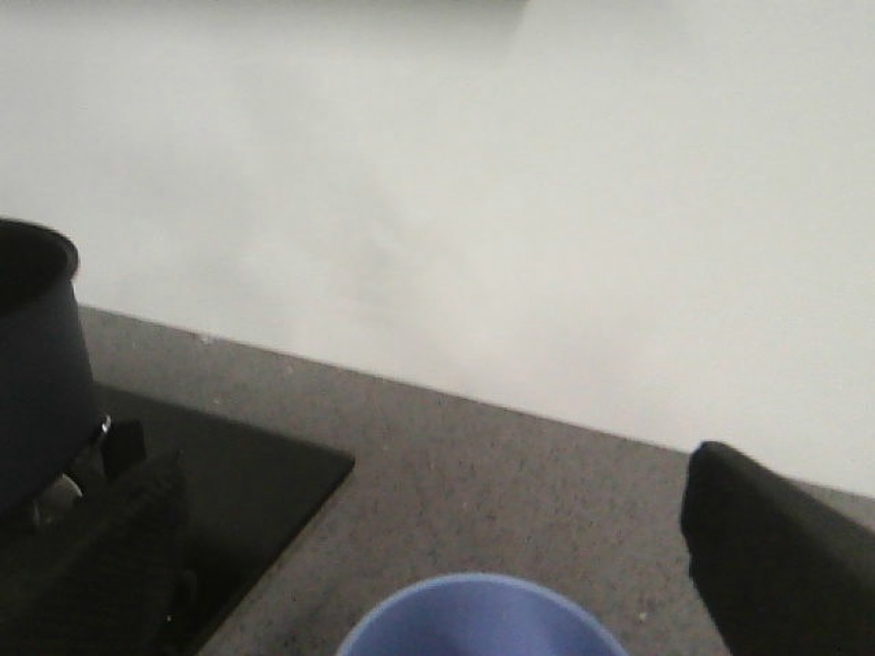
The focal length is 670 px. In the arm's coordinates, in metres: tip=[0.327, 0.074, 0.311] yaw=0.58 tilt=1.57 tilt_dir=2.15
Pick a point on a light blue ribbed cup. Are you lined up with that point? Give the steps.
Light blue ribbed cup: at (457, 614)
Going straight down, the gripper lands: below the image
Error right in the image ≈ 0.006 m
Error up in the image ≈ 0.075 m
Image right, in the arm's axes = (cos(yaw), sin(yaw)) = (cos(0.58), sin(0.58)) = (0.836, 0.548)
Image up, in the arm's axes = (-sin(yaw), cos(yaw)) = (-0.548, 0.836)
Move = error right × image right + error up × image up = 0.006 × (0.836, 0.548) + 0.075 × (-0.548, 0.836) = (-0.036, 0.066) m
Target = tip + move = (0.327, 0.074) + (-0.036, 0.066) = (0.291, 0.140) m
Distance to move = √((-0.036)² + 0.066²) = 0.075 m
Lined up (within 0.02 m)? 0.075 ≥ 0.02, so no
